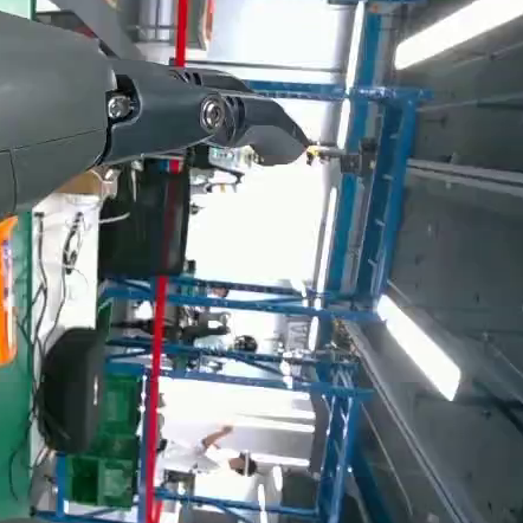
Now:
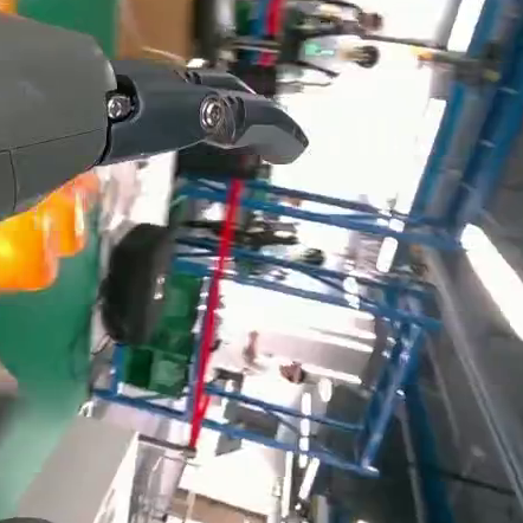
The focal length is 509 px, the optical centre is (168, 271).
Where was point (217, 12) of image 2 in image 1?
hidden
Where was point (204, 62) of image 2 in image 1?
[116, 173]
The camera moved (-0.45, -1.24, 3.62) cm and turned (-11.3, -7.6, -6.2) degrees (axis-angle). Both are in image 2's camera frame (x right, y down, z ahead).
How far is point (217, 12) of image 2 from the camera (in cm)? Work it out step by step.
Same point in image 1: hidden, so can't triangulate
Depth ≈ 82.0 cm
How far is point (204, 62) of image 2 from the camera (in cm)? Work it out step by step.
Same point in image 1: (116, 173)
Lens distortion: small
Without the rotation = (116, 173) rotated by (11.3, 7.6, 6.2) degrees = (200, 62)
Parallax in x = 200 - 204 = -4 px, too small to triangulate
Depth ≈ 85.6 cm
